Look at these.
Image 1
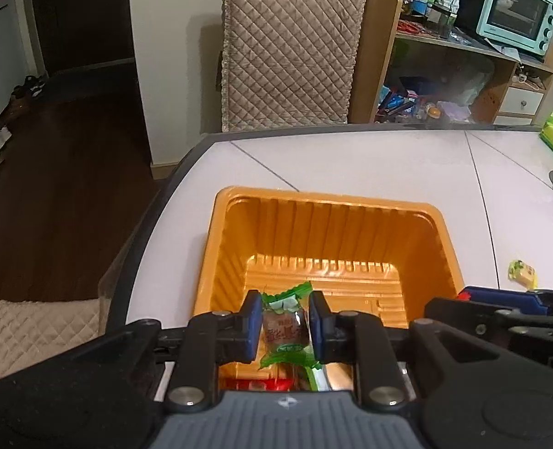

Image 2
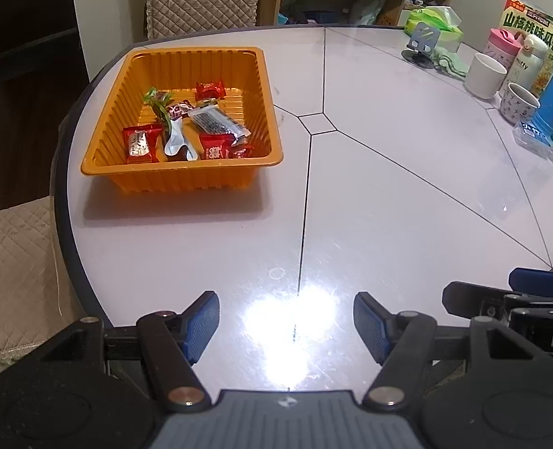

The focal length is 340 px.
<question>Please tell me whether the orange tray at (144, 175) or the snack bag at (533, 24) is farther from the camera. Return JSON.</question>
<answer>{"estimate": "snack bag"}</answer>
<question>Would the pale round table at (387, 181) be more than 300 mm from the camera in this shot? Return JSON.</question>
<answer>{"estimate": true}</answer>
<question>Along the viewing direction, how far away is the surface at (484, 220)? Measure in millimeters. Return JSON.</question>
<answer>{"estimate_mm": 420}</answer>
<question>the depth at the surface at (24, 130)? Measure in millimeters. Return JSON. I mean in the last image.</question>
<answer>{"estimate_mm": 1466}</answer>
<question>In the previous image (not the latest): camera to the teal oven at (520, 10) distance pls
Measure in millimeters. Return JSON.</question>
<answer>{"estimate_mm": 864}</answer>
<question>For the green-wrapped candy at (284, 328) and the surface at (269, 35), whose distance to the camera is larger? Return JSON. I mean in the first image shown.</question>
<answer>{"estimate": "surface at (269, 35)"}</answer>
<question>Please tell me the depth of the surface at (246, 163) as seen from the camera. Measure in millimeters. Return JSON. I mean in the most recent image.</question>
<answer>{"estimate_mm": 336}</answer>
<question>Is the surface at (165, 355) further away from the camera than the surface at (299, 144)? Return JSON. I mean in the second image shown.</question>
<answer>{"estimate": false}</answer>
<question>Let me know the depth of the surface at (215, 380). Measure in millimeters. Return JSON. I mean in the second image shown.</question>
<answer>{"estimate_mm": 277}</answer>
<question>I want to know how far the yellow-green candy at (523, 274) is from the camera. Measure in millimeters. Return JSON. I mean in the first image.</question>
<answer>{"estimate_mm": 329}</answer>
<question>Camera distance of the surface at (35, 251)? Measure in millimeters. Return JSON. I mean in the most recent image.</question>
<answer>{"estimate_mm": 655}</answer>
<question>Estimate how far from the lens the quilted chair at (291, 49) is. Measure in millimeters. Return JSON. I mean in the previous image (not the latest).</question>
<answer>{"estimate_mm": 945}</answer>
